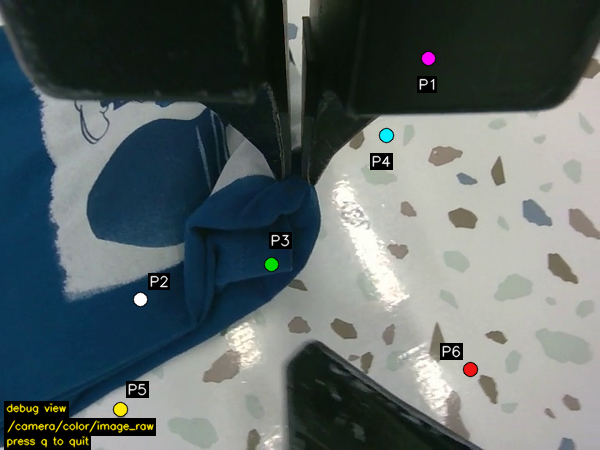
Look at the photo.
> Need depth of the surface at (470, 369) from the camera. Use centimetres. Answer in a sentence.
The scene depth at the surface at (470, 369) is 18.2 centimeters.
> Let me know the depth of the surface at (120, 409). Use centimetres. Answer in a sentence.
The image puts the surface at (120, 409) at a depth of 17.5 centimeters.
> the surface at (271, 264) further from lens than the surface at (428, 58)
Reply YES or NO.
YES
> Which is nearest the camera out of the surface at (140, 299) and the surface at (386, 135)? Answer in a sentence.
Between the surface at (140, 299) and the surface at (386, 135), the lens is nearest to the surface at (140, 299).
